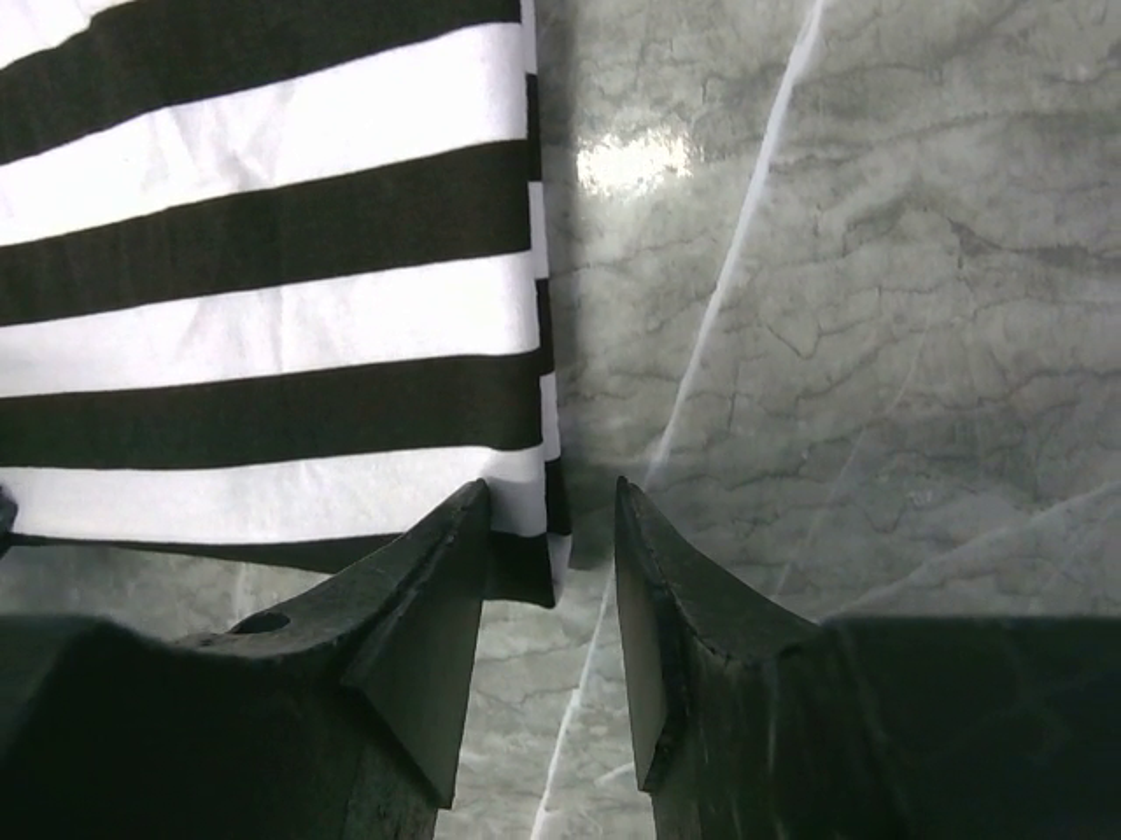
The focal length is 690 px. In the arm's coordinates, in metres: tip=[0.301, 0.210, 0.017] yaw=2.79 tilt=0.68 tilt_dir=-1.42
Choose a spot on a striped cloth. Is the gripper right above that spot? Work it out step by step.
Striped cloth: at (274, 310)
Going straight down, the gripper lands at: (550, 501)
Offset right in the image ≈ -0.063 m
Offset up in the image ≈ 0.040 m
Image right, in the arm's axes = (cos(yaw), sin(yaw)) = (cos(2.79), sin(2.79)) = (-0.939, 0.344)
Image up, in the arm's axes = (-sin(yaw), cos(yaw)) = (-0.344, -0.939)
Move = offset right × image right + offset up × image up = -0.063 × (-0.939, 0.344) + 0.040 × (-0.344, -0.939) = (0.045, -0.059) m
Target = tip + move = (0.301, 0.210) + (0.045, -0.059) = (0.346, 0.151) m
Length of the move = √(0.045² + (-0.059)²) = 0.074 m
Lined up (within 0.02 m)? 0.074 ≥ 0.02, so no
